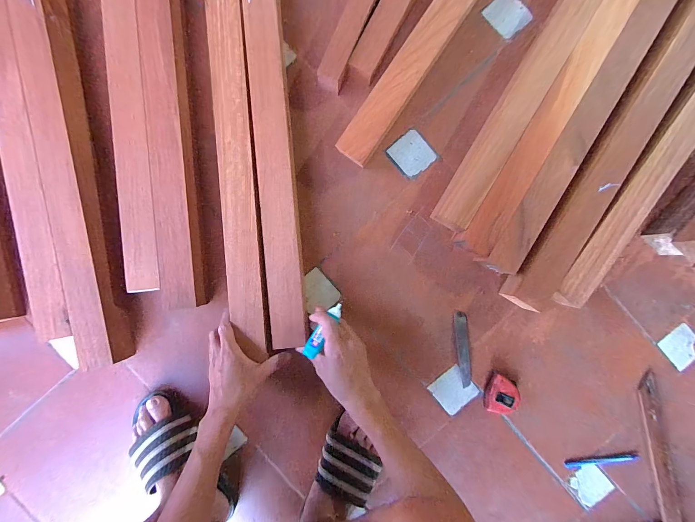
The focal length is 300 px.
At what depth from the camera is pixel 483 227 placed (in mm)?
496

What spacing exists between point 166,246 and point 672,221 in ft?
2.821

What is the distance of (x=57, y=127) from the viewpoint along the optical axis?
1.585ft

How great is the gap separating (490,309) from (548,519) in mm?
403

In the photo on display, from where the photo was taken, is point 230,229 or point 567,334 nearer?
point 230,229

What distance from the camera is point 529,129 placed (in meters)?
0.498

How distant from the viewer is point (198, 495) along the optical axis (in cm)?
36.3

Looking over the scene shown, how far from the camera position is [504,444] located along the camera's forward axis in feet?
1.827

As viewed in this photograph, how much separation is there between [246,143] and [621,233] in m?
0.638

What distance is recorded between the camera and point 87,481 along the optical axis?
541 mm

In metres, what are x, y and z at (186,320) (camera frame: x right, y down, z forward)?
(-0.293, 0.107, 0.543)

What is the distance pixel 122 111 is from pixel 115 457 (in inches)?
23.72

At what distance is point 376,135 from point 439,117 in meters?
0.146

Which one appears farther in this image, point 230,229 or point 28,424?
point 28,424

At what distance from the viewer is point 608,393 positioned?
57.1cm

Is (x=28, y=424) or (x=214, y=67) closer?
(x=214, y=67)

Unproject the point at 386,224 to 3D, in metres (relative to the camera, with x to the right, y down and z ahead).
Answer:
(0.072, -0.067, 0.551)

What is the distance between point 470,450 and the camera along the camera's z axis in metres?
0.557

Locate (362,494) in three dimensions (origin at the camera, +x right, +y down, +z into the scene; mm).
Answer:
(24, 378, 485)

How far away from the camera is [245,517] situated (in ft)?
1.791

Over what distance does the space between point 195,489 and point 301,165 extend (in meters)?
0.495
